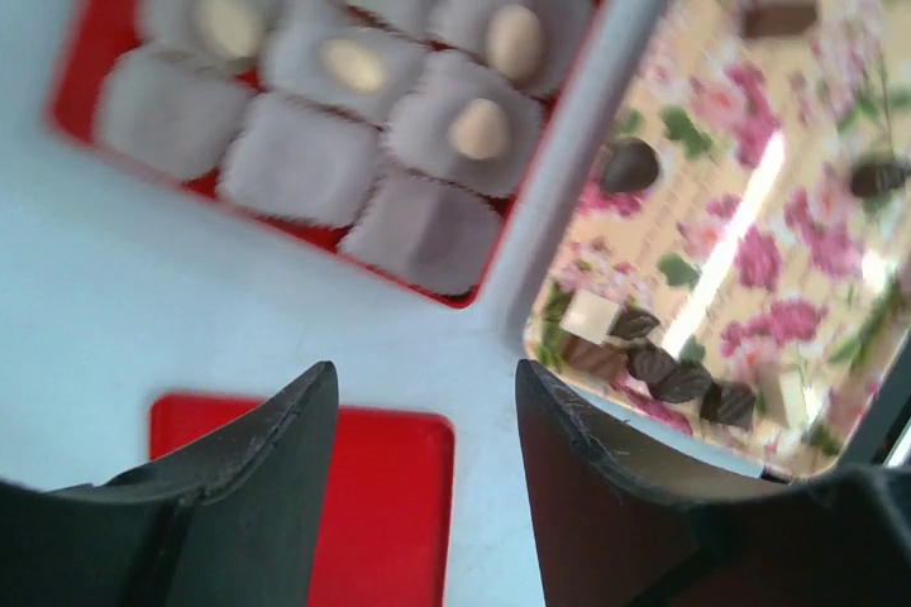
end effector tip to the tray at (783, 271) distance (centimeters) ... 29.0
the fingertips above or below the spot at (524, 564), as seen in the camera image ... above
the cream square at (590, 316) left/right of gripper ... right
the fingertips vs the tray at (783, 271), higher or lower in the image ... lower
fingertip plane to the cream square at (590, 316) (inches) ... 4.7
